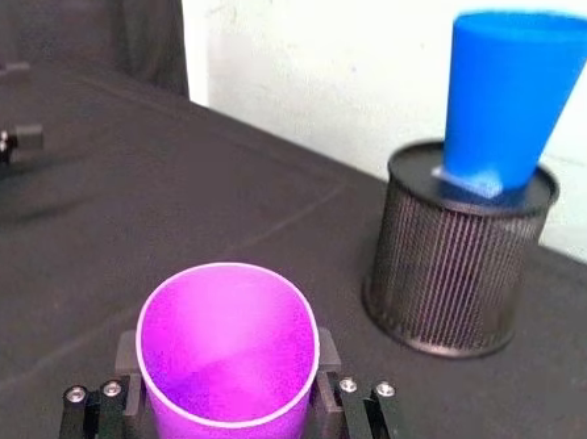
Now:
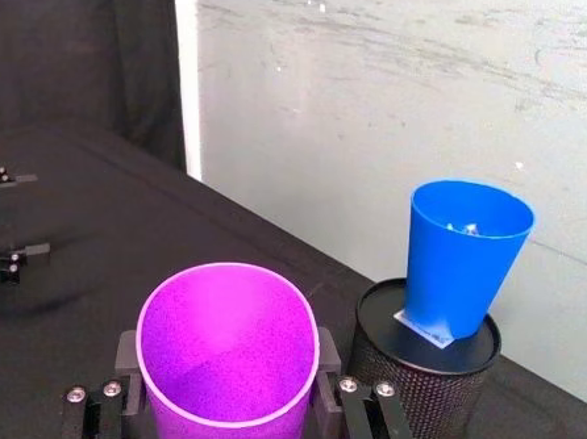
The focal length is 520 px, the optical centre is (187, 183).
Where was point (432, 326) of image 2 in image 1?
[478, 175]
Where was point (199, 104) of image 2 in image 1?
[203, 53]
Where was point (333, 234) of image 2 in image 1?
hidden
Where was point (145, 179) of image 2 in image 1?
[148, 105]
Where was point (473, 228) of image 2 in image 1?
hidden
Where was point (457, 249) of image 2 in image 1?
[510, 58]
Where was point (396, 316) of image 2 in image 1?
[435, 172]
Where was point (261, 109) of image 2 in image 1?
[268, 50]
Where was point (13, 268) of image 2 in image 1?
[2, 147]
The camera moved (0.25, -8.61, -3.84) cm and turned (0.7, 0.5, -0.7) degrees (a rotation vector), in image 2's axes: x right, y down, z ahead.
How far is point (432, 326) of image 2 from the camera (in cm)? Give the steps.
Match in image 1: (478, 175)
Lens distortion: small
Without the rotation = (478, 175) rotated by (-0.7, -0.5, 0.7) degrees = (472, 185)
Parallax in y = 185 - 326 = -141 px
Pixels from centre = 185 - 183 = 2 px
Depth = (focal length * move down - pixels from centre * move ahead) / parallax = (520 * (-8.61) - 2 * (-3.84)) / (-141) = (-4477.2 - (-7.68)) / (-141) = -4469.52 / (-141) = 31.7 cm
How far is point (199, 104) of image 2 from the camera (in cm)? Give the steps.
Match in image 1: (203, 53)
Lens distortion: small
Without the rotation = (203, 53) rotated by (-0.7, -0.5, 0.7) degrees = (200, 60)
Parallax in y = 60 - 104 = -44 px
Pixels from centre = 60 - 183 = -123 px
Depth = (focal length * move down - pixels from centre * move ahead) / parallax = (520 * (-8.61) - (-123) * (-3.84)) / (-44) = (-4477.2 - 472.32) / (-44) = -4949.52 / (-44) = 112.5 cm
